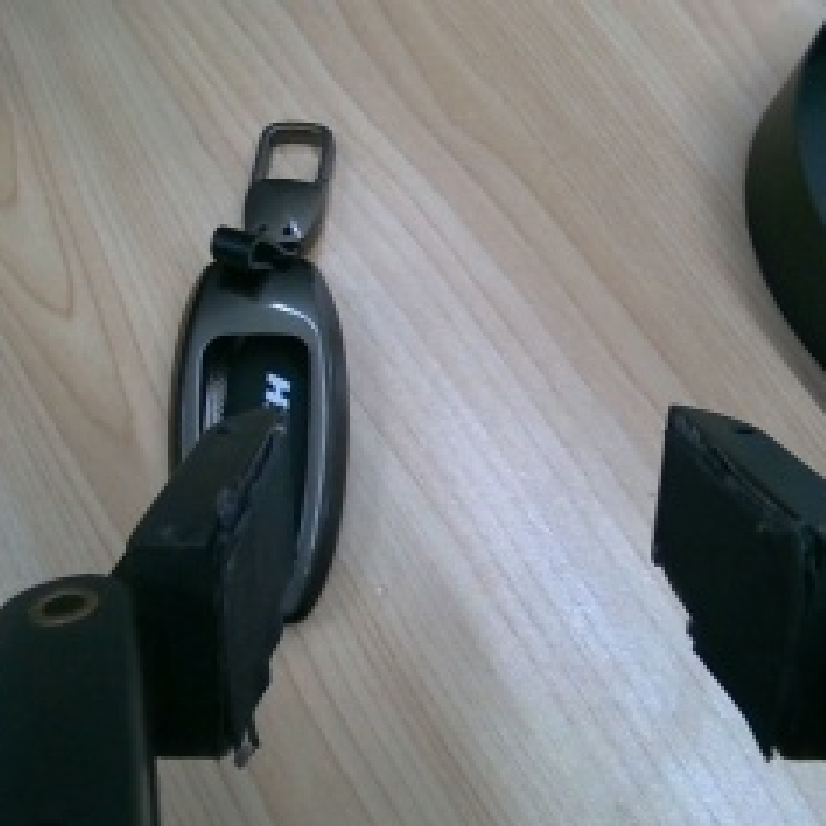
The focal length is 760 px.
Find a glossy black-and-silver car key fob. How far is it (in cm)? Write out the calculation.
Location: (260, 355)
Opposite edges: (176, 371), (344, 371)
Size in pixels = 344 - 176 = 168 px
True size ~ 3.9 cm
Depth = focal length * true size / size in pixels = 760 * 3.9 / 168 = 17.6 cm
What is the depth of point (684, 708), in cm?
17.5
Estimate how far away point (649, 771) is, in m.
0.17
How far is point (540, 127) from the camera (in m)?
0.23
